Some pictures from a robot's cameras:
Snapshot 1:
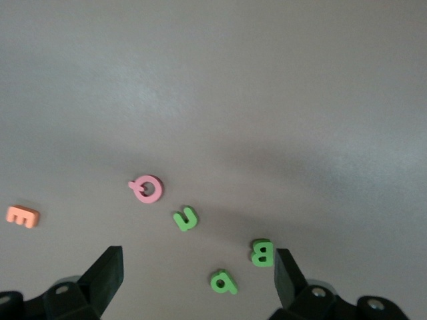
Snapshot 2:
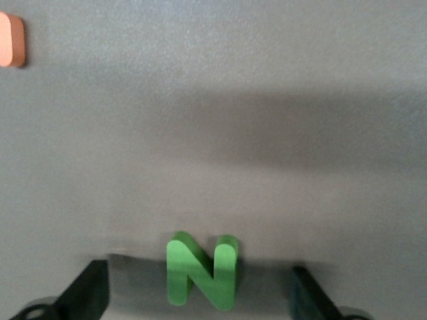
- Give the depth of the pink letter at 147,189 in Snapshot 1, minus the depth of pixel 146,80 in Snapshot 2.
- 17.5 cm
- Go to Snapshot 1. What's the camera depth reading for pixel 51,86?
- 29.3 cm
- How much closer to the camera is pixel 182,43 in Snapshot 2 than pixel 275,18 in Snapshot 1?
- 15.2 cm
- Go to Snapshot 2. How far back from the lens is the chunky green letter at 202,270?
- 14.0 cm
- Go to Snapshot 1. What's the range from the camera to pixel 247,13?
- 27.9 cm
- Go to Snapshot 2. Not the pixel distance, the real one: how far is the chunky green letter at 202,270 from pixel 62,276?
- 7.1 cm
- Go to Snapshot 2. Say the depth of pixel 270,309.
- 14.8 cm
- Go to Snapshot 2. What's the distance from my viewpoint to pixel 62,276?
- 16.0 cm
